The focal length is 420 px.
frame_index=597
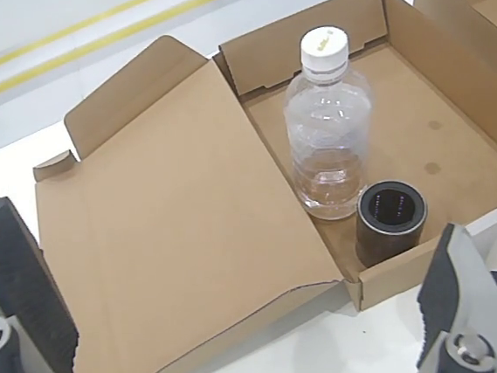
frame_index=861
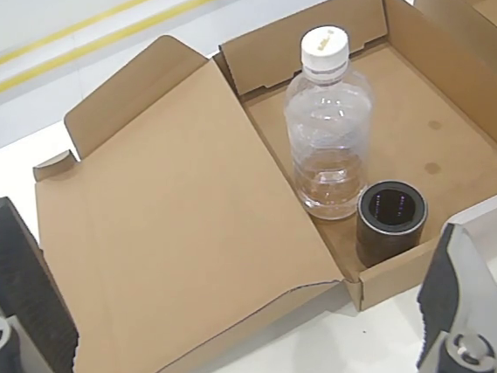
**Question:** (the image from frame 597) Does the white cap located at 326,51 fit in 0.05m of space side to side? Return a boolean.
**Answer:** True

